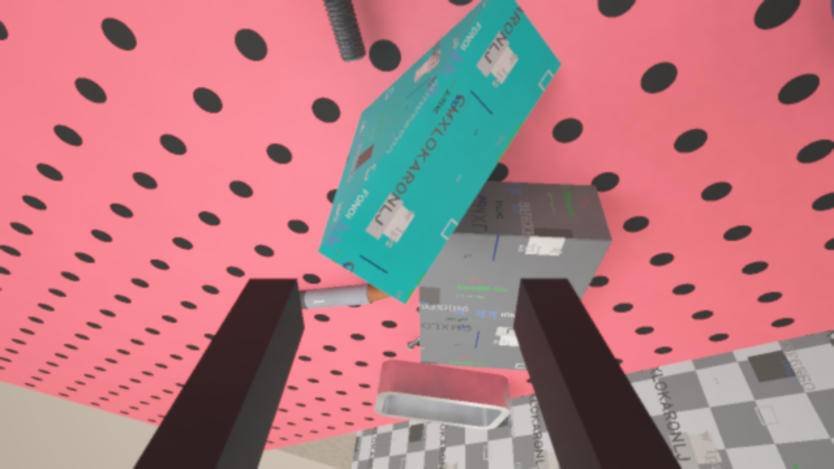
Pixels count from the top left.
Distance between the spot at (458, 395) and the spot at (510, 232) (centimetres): 27.5
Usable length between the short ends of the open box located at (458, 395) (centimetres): 12.9
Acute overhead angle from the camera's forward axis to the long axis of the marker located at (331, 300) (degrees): 70
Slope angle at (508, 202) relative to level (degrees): 90
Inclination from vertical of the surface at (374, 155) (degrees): 1
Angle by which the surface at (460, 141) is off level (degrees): 47
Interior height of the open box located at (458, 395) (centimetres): 2.7
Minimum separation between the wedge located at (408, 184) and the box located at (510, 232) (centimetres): 1.0
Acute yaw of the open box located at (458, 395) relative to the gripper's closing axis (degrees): 8
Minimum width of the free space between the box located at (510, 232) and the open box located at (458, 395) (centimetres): 9.9
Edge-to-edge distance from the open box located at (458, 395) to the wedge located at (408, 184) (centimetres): 27.4
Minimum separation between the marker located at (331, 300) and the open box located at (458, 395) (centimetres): 13.2
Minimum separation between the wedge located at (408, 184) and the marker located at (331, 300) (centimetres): 12.1
